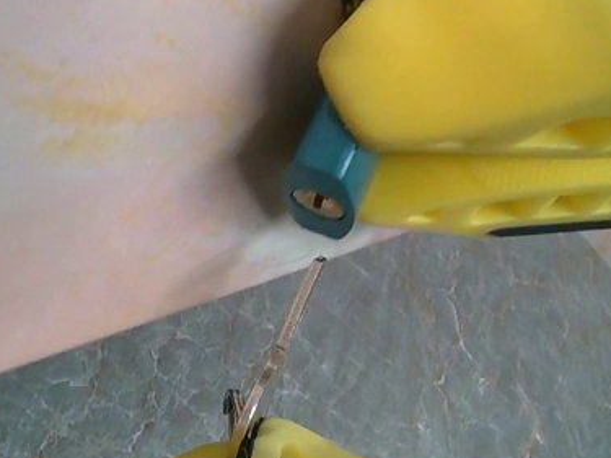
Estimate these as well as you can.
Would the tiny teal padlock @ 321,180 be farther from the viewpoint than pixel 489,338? no
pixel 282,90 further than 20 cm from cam no
